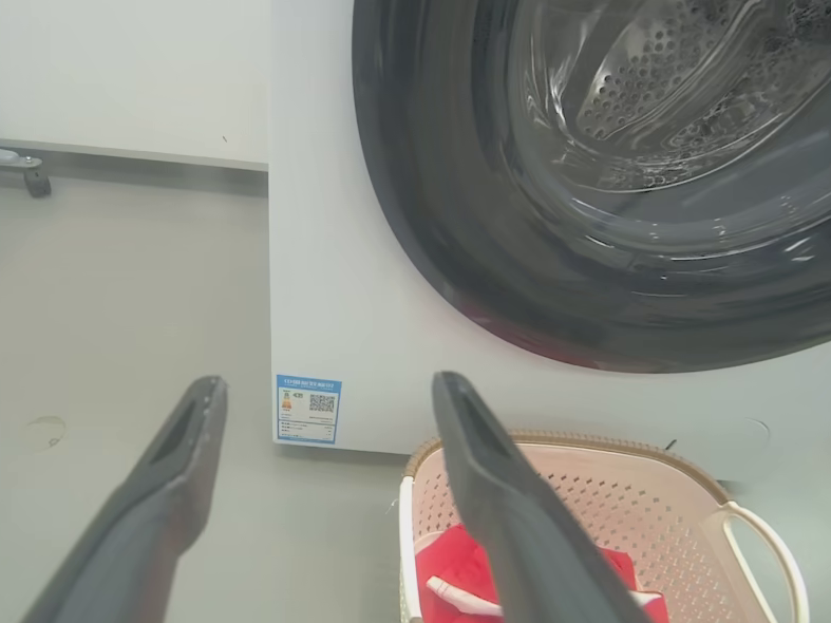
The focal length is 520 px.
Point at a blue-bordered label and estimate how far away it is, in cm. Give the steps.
Position in the image: (308, 395)
Opposite edges: (277, 407), (337, 413)
Size in the image = sqrt((337 - 277)**2 + (413 - 407)**2) = 60 px
True size ~ 6.6 cm
Distance from the camera = focal length * true size / size in the image = 520 * 6.6 / 60 = 57.2 cm
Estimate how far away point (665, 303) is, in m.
0.39
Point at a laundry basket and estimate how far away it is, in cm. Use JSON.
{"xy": [656, 511], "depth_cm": 48.9}
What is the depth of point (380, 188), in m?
0.36
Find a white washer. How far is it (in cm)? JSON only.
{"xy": [416, 310], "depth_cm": 46.3}
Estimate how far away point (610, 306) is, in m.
0.40
